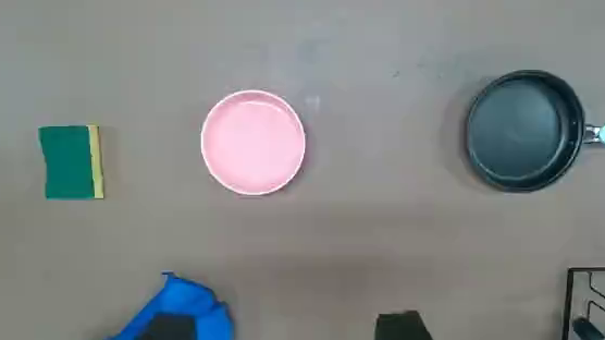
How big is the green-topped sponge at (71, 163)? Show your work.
Actual span ≈ 10.2 cm
Edges: (68, 125), (74, 198)
Span in pixels = √((74 − 68)² + (198 − 125)²) = 73 px
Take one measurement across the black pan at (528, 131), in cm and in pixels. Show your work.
Actual span ≈ 14.1 cm
Edges: (531, 70), (570, 164)
Span in pixels = √((570 − 531)² + (164 − 70)²) = 102 px
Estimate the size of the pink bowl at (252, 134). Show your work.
Actual span ≈ 13.5 cm
Edges: (253, 90), (253, 194)
Span in pixels = 194 − 90 = 104 px
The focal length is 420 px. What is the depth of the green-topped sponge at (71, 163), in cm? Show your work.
Depth = focal length × actual span ÷ span in pixels = 420 × 10.2 ÷ 73 = 58.7 cm
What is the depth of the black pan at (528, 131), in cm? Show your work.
Depth = focal length × actual span ÷ span in pixels = 420 × 14.1 ÷ 102 = 58.1 cm
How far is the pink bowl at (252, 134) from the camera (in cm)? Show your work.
Depth = focal length × actual span ÷ span in pixels = 420 × 13.5 ÷ 104 = 54.5 cm
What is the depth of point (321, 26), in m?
0.567
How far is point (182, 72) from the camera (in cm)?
57.7
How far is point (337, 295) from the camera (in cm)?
62.9
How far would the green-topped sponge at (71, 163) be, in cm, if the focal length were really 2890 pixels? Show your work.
Depth = focal length × actual span ÷ span in pixels = 2890 × 10.2 ÷ 73 = 403.8 cm
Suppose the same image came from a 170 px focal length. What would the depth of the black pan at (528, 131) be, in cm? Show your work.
Depth = focal length × actual span ÷ span in pixels = 170 × 14.1 ÷ 102 = 23.5 cm
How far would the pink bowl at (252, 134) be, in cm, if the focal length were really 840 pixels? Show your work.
Depth = focal length × actual span ÷ span in pixels = 840 × 13.5 ÷ 104 = 109.0 cm
